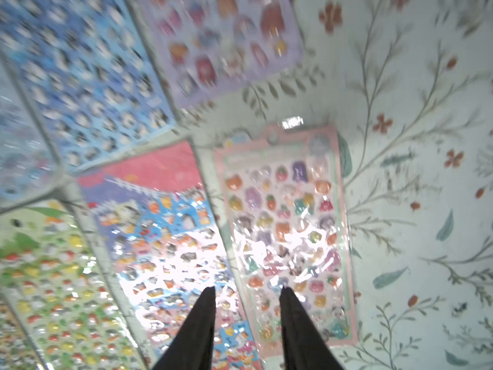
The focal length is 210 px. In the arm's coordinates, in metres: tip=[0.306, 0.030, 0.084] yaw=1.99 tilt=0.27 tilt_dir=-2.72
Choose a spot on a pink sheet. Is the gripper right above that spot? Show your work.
Pink sheet: at (287, 230)
Spot straight below the gripper: (251, 227)
Gap right in the image ≈ 0.031 m
Gap up in the image ≈ -0.003 m
Image right, in the arm's axes = (cos(yaw), sin(yaw)) = (cos(1.99), sin(1.99)) = (-0.407, 0.913)
Image up, in the arm's axes = (-sin(yaw), cos(yaw)) = (-0.913, -0.407)
Move = gap right × image right + gap up × image up = 0.031 × (-0.407, 0.913) + (-0.003) × (-0.913, -0.407) = (-0.010, 0.030) m
Goal = tip + move = (0.306, 0.030) + (-0.010, 0.030) = (0.296, 0.060) m
Distance to move = √((-0.010)² + 0.030²) = 0.032 m
Lined up (within 0.02 m)? 0.032 ≥ 0.02, so no
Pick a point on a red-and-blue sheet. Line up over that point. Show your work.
Red-and-blue sheet: at (162, 224)
Spot straight below the gripper: (251, 227)
Gap right in the image ≈ -0.075 m
Gap up in the image ≈ 0.002 m
Image right, in the arm's axes = (cos(yaw), sin(yaw)) = (cos(1.99), sin(1.99)) = (-0.407, 0.913)
Image up, in the arm's axes = (-sin(yaw), cos(yaw)) = (-0.913, -0.407)
Move = gap right × image right + gap up × image up = -0.075 × (-0.407, 0.913) + 0.002 × (-0.913, -0.407) = (0.029, -0.069) m
Goal = tip + move = (0.306, 0.030) + (0.029, -0.069) = (0.335, -0.039) m
Distance to move = √(0.029² + (-0.069)²) = 0.075 m
Lined up already (within 0.02 m)? 0.075 ≥ 0.02, so no
